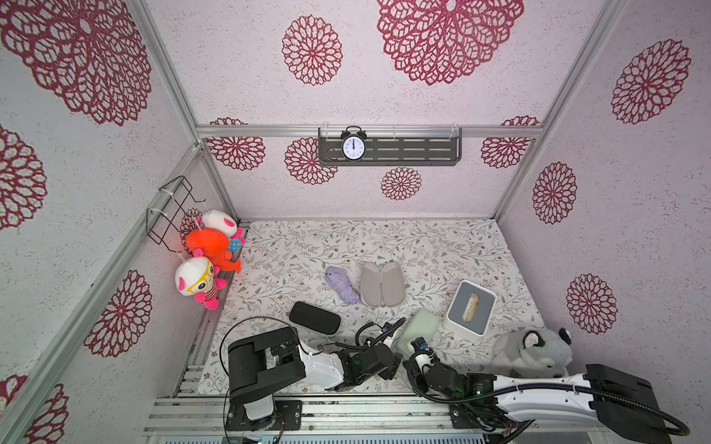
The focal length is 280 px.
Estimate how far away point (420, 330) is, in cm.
88.7
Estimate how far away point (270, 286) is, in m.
1.02
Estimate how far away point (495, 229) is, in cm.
121.3
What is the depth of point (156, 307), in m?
0.78
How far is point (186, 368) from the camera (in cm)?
86.1
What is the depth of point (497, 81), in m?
0.85
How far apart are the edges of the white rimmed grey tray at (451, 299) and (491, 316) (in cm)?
13.5
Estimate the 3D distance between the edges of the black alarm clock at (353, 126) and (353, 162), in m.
0.13
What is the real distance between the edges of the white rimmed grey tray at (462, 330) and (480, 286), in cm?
18.3
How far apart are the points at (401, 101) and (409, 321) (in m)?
0.72
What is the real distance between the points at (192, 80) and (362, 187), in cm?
66.9
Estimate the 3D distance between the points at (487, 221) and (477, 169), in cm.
27.3
